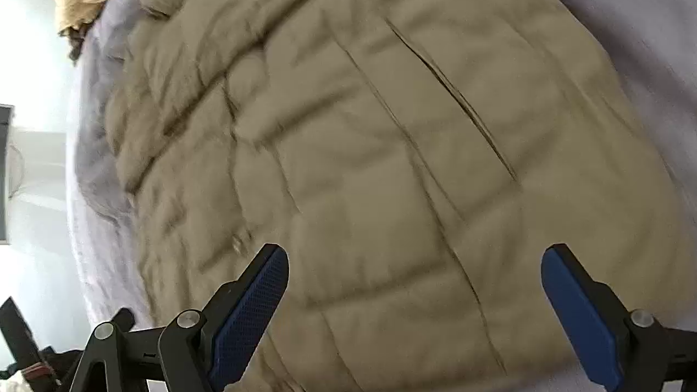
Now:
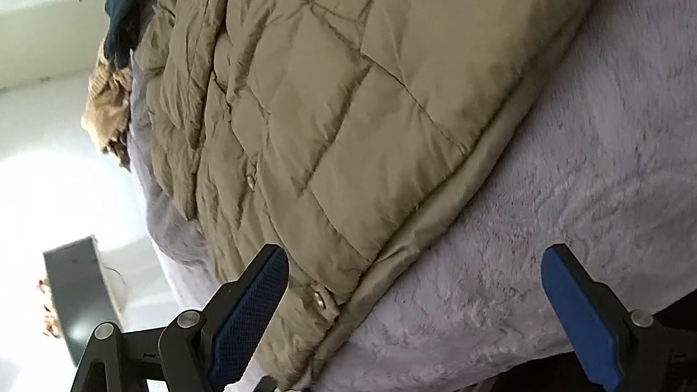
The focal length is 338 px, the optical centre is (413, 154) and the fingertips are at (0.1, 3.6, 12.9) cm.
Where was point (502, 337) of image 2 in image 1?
out of view
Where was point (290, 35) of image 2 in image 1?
[366, 156]
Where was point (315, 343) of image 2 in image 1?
out of view
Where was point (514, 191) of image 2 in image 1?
out of view
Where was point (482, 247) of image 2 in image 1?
out of view
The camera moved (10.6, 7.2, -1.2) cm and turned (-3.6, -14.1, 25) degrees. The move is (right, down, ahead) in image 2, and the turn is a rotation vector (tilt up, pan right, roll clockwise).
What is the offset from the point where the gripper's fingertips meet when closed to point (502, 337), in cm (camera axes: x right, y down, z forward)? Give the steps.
In image 1: out of view, so can't triangulate
Depth by eye ≈ 16.7 cm
Right of the camera ≈ 5.1 cm
Down from the camera ≈ 10.4 cm
From the fingertips = (right, down, depth) - fingertips = (5.1, 10.4, 16.7) - (0.1, 3.6, 12.9) = (5.0, 6.8, 3.8) cm
Would the fingertips close on that exact spot? no
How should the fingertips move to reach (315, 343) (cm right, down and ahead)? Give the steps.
In image 1: out of view, so can't triangulate
Depth by eye ≈ 24.1 cm
Right of the camera ≈ -8.1 cm
Down from the camera ≈ 15.7 cm
From the fingertips = (right, down, depth) - fingertips = (-8.1, 15.7, 24.1) - (0.1, 3.6, 12.9) = (-8.2, 12.1, 11.2) cm
Would the fingertips close on that exact spot? no
